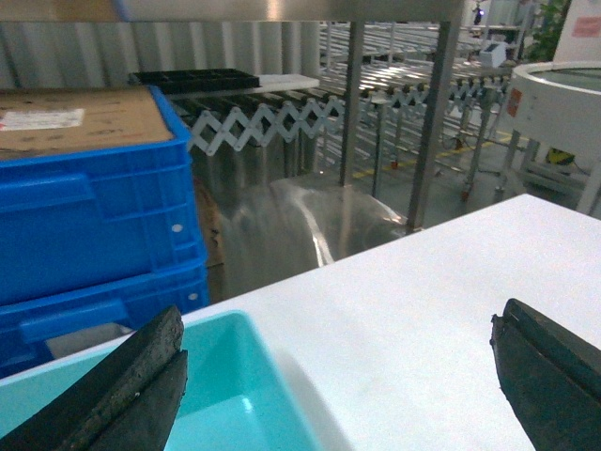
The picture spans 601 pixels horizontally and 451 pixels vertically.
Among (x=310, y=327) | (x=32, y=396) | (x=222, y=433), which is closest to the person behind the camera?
(x=32, y=396)

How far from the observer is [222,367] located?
35.2 centimetres

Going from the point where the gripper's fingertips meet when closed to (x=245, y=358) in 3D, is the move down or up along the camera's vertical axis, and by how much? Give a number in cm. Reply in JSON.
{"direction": "down", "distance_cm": 9.2}

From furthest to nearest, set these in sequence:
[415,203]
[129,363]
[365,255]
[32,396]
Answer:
1. [415,203]
2. [365,255]
3. [32,396]
4. [129,363]

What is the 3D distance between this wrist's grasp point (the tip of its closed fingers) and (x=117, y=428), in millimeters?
55

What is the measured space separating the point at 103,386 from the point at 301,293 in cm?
44.6

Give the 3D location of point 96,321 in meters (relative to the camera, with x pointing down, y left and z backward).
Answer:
(0.106, 0.252, -0.453)

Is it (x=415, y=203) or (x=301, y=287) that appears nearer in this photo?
(x=301, y=287)

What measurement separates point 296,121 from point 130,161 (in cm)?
101.5

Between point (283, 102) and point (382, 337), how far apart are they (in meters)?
1.053

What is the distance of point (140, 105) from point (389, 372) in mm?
553

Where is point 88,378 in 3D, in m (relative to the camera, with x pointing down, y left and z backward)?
(0.028, 0.042, -0.073)

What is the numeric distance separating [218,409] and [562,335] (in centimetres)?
34.6

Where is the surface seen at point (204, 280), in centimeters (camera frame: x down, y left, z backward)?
(6.4, 14.0, -51.8)

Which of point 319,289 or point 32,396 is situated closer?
point 32,396

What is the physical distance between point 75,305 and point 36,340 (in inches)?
2.18

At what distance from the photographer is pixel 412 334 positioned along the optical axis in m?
0.456

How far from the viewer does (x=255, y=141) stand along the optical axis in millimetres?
1389

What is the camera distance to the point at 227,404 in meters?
0.366

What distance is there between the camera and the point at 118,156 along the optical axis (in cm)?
39.6

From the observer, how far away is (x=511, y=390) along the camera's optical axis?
3.48 inches

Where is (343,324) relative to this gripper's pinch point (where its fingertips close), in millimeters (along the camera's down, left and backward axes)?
(90, -36, -368)

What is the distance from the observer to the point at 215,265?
0.980 m

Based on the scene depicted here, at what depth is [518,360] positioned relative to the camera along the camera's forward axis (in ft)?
0.309

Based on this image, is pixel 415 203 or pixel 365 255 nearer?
pixel 365 255

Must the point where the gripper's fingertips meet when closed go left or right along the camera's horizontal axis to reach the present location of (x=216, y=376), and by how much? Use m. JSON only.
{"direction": "left", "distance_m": 0.093}

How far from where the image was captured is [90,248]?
42.9cm
